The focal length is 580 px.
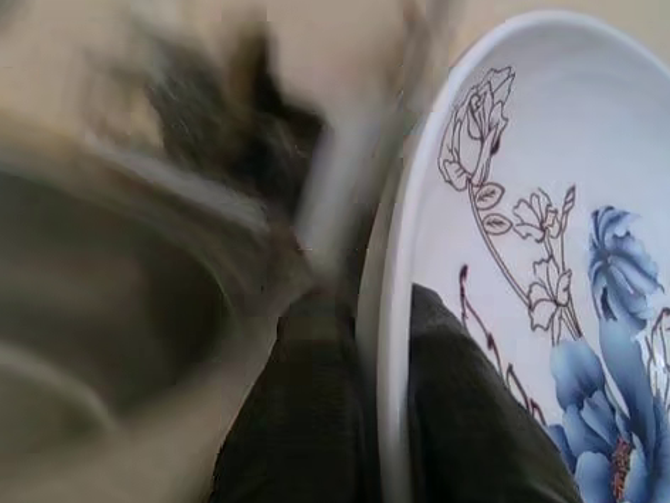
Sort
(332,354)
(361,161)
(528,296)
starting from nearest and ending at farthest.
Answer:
(332,354) → (528,296) → (361,161)

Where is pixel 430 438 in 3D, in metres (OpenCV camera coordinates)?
(0.010, 0.020, 0.062)

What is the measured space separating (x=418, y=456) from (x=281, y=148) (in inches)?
14.84

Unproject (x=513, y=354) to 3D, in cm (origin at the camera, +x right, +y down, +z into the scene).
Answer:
(4.1, 2.4, 13.3)

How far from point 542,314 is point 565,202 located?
35 mm

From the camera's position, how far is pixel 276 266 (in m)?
0.416

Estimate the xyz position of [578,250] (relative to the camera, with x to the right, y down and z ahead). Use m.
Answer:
(0.067, 0.000, 0.161)

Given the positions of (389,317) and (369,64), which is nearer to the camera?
(389,317)

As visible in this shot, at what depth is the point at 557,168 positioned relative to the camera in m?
0.158

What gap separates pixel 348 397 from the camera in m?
0.062

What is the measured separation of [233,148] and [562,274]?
0.327 metres

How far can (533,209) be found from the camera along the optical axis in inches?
5.96

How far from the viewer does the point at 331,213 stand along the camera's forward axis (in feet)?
1.372

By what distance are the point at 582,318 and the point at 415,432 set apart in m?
0.107

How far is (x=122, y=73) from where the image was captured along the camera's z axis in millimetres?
547

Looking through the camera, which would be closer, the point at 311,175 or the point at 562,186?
the point at 562,186

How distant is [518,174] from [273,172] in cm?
30.2

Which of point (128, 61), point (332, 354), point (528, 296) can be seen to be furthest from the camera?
point (128, 61)

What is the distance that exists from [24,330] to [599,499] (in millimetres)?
442

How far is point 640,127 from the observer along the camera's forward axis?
0.172 metres

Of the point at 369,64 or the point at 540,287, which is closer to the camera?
the point at 540,287

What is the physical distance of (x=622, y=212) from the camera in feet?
0.570

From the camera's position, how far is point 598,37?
5.72 inches
